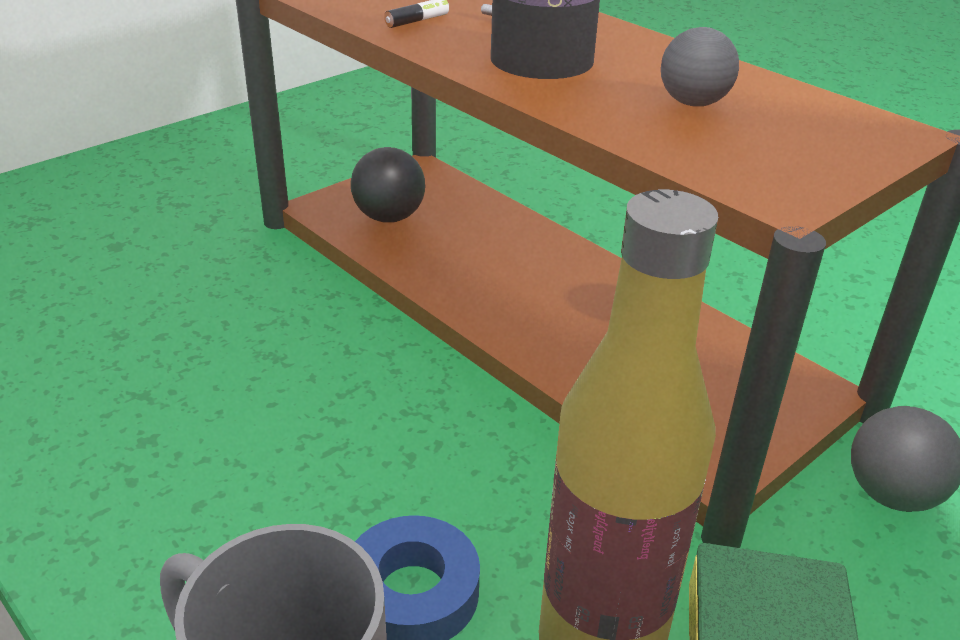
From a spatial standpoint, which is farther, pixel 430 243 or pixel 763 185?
pixel 430 243

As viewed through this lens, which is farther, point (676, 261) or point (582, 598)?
point (582, 598)

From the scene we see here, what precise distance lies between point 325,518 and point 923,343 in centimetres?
42.0

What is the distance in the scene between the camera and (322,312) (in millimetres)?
654

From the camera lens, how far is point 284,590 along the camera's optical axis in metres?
0.38

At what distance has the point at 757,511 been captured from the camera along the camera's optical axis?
20.23 inches

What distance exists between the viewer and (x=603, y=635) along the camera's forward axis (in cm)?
39.8

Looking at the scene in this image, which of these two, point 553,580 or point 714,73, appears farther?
point 714,73

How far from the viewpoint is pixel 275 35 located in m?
0.93

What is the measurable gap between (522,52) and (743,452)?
9.58 inches

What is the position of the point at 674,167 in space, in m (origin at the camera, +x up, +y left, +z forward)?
(0.071, -0.091, 0.438)

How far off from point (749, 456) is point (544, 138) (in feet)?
0.61

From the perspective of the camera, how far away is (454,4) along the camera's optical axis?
623mm

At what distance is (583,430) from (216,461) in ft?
0.88

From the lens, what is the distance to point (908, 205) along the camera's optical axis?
0.80 m

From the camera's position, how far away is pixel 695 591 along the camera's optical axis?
17.46 inches

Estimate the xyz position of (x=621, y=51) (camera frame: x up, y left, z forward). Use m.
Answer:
(0.160, -0.084, 0.560)

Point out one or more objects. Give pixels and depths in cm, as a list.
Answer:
- battery (416, 13): 58.6 cm
